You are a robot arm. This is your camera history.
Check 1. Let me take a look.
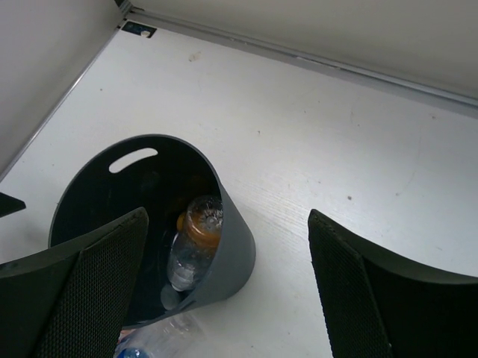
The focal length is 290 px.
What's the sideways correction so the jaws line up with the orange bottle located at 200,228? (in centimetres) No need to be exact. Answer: Left 5 cm
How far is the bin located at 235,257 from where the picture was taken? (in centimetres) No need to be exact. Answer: 32 cm
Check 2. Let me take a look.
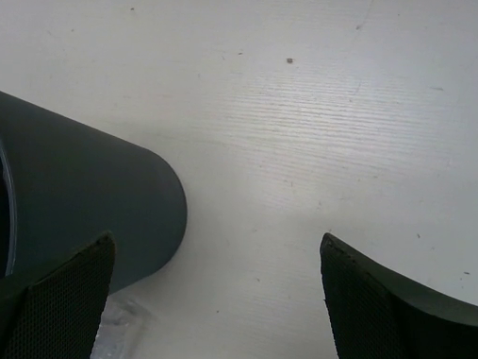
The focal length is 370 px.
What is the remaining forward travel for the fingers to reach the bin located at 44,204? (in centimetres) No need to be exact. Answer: 4 cm
